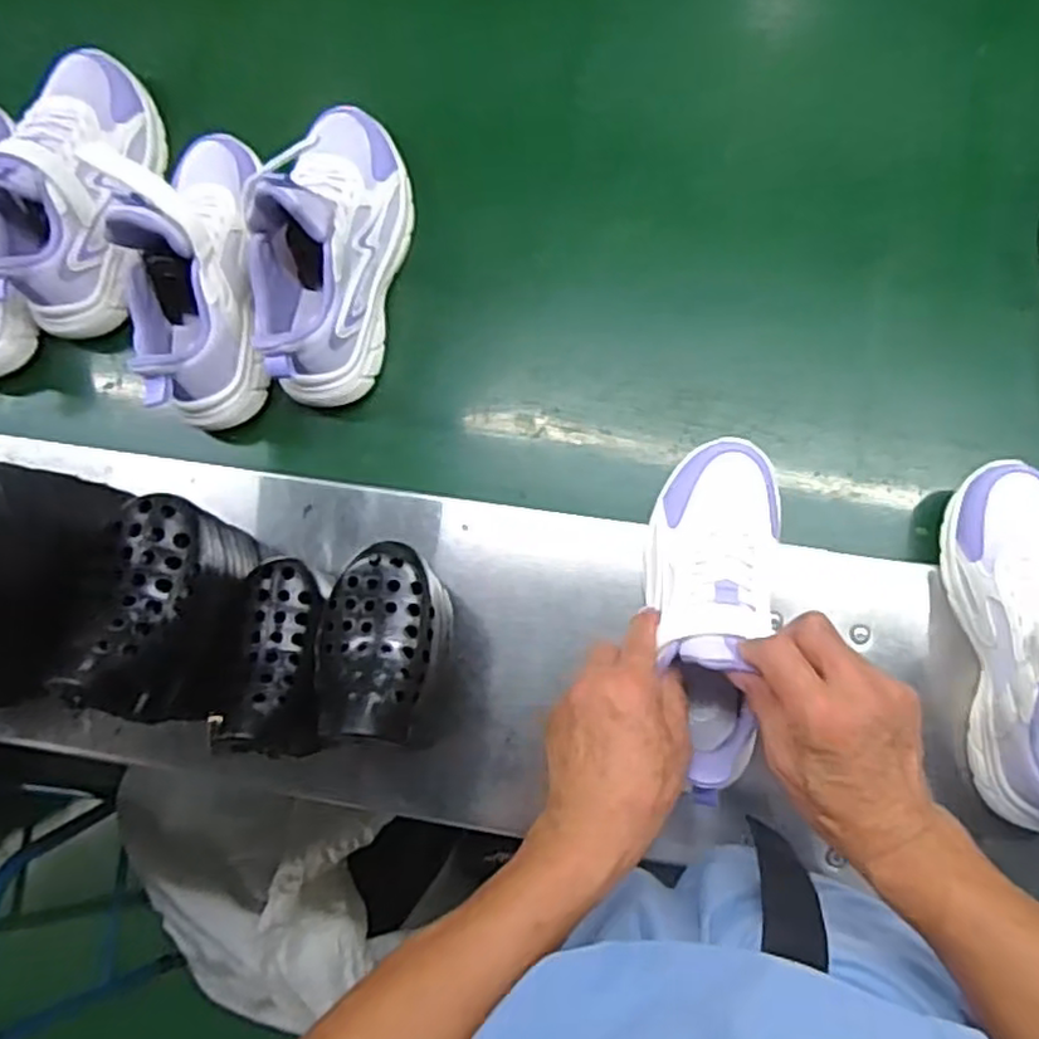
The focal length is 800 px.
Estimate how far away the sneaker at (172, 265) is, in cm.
59.8
